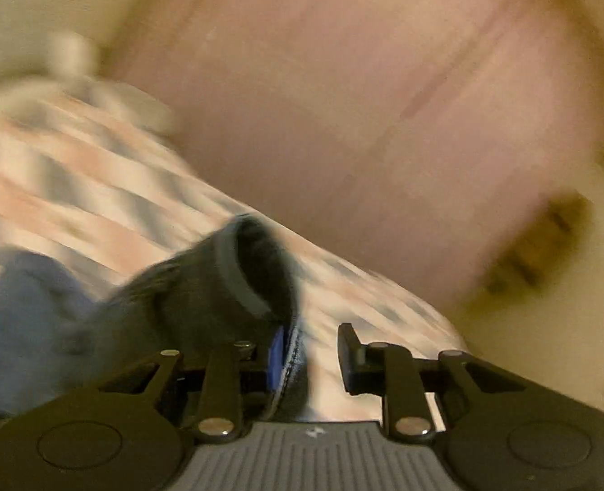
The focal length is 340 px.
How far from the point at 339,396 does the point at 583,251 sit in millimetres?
2036

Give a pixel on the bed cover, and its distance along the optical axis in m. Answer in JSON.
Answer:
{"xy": [74, 196], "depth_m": 0.605}

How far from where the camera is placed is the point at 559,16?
3.795 feet

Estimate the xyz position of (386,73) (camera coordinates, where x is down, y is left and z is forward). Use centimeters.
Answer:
(-84.9, -40.6, 147.1)

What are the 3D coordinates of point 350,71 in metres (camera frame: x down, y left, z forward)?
(-0.845, -0.226, 1.474)

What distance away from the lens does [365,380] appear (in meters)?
0.097

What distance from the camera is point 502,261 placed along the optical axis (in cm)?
200.5

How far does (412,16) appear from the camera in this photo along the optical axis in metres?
1.304

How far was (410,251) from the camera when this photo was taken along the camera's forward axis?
201.3 centimetres

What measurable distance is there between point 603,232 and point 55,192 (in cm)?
271.0

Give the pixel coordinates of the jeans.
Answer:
(214, 286)

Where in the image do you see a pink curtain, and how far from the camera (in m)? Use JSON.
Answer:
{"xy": [389, 96], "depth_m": 1.534}

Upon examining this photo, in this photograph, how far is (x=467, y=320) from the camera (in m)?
2.388

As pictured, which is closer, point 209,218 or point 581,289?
point 209,218

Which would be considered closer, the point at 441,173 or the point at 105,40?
the point at 105,40

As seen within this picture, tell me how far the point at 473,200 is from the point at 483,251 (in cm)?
40.3

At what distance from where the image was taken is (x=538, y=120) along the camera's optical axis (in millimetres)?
1536

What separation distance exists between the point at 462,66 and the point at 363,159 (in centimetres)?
75.2

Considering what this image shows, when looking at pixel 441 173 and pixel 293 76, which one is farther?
pixel 441 173

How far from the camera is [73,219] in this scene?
575mm
